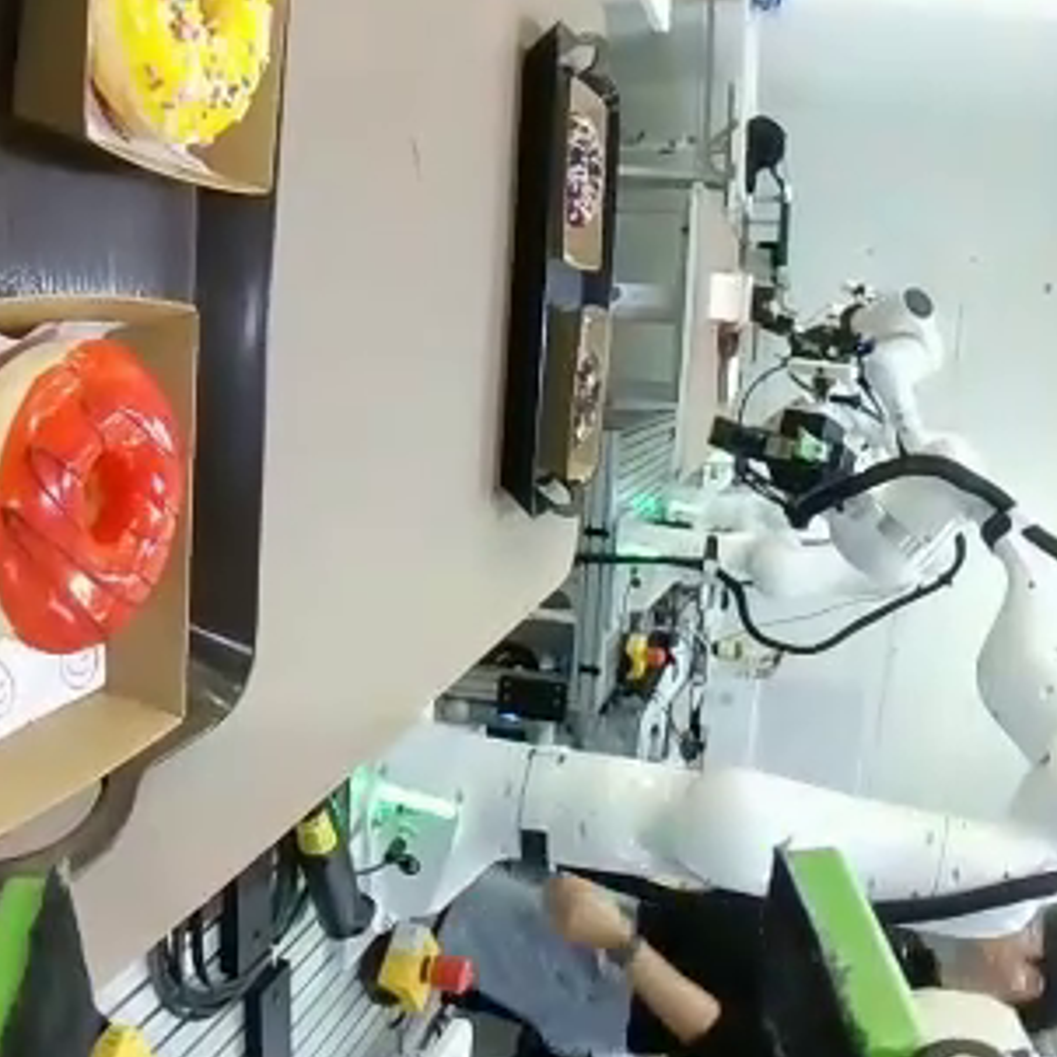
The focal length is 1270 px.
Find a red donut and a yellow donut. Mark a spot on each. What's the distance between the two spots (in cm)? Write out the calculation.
Red donut: at (61, 477), depth ≈ 33.5 cm
Yellow donut: at (180, 12), depth ≈ 36.8 cm
Offset in the image plane ≈ 14.5 cm
Depth offset = 36.8 − 33.5 = 3.3 cm
Total distance = √(offset in the image plane² + depth offset²) = √(14.5² + 3.3²) = 14.9 cm
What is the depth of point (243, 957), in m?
0.90
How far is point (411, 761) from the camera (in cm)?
117.3
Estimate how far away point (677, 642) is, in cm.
312.7
